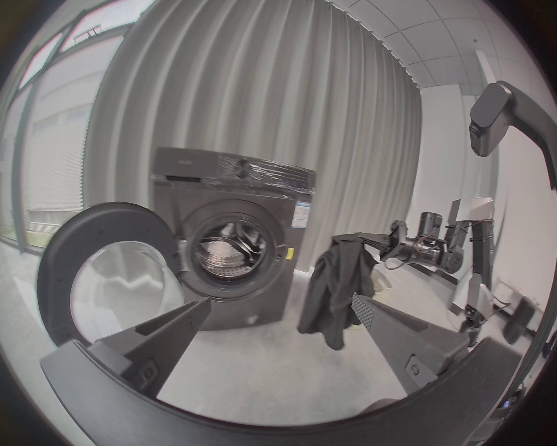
When the point at (346, 306) and the point at (333, 199) are compared by distance to the camera, the closer is the point at (346, 306).
Between the point at (399, 132) and the point at (200, 105), the one that lies farther from the camera is the point at (399, 132).
Measured from the camera, the point at (295, 289) is 43.9 inches away.
